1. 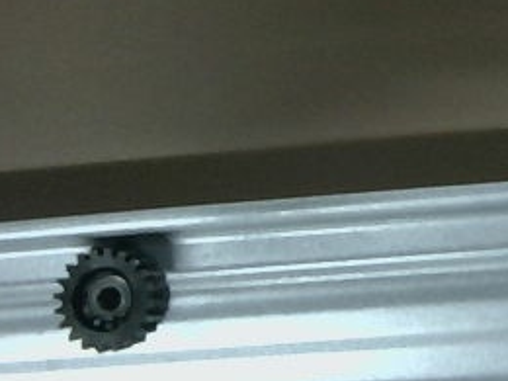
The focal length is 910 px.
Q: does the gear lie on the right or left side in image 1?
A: left
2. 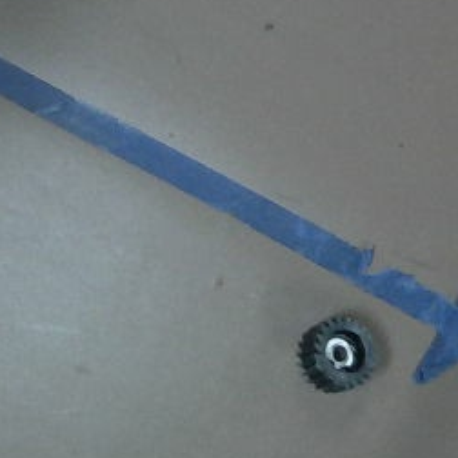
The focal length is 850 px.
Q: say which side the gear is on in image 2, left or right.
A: right
